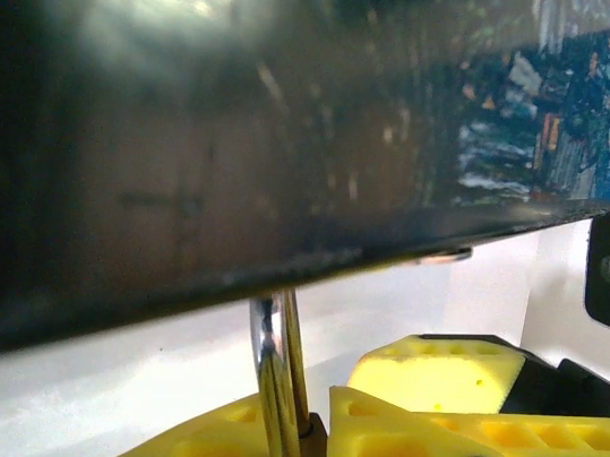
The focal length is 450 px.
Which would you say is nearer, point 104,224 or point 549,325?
point 104,224

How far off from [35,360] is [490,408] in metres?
0.148

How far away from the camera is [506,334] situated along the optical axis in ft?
1.513

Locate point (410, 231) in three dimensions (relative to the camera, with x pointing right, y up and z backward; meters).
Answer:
(0.015, 0.000, -0.063)

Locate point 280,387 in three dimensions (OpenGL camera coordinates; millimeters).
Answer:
(-4, -24, -67)

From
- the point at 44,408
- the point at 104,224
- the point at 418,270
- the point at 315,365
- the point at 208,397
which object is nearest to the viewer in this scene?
the point at 104,224

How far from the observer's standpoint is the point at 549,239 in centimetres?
57.4

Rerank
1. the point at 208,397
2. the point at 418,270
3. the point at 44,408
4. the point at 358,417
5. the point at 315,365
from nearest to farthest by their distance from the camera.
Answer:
the point at 358,417 → the point at 44,408 → the point at 208,397 → the point at 315,365 → the point at 418,270

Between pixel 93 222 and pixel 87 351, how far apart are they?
0.269 ft

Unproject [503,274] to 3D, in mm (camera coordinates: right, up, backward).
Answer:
(183, -43, -413)

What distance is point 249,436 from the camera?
70mm

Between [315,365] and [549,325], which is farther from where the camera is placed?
[549,325]

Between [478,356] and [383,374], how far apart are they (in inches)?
1.41

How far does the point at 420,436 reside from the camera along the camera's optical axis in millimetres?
69

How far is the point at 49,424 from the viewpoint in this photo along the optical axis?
104mm

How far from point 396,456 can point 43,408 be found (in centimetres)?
8.3

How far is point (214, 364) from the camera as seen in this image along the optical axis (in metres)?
0.143

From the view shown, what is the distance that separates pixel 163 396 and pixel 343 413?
74 mm

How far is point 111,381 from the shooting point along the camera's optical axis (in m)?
0.115

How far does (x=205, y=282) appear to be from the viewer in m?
0.049

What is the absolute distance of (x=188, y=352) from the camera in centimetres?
13.4

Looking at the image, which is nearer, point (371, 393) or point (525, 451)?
point (525, 451)

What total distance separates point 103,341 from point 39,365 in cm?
1.6
